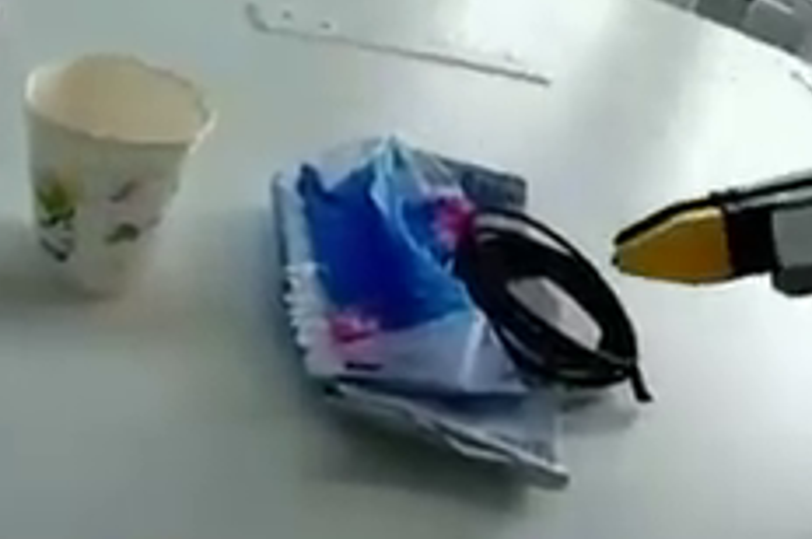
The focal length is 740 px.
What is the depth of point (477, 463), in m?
0.283
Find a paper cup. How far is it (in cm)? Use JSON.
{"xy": [96, 148], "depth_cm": 25.0}
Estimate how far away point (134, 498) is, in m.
0.230
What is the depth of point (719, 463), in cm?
31.8
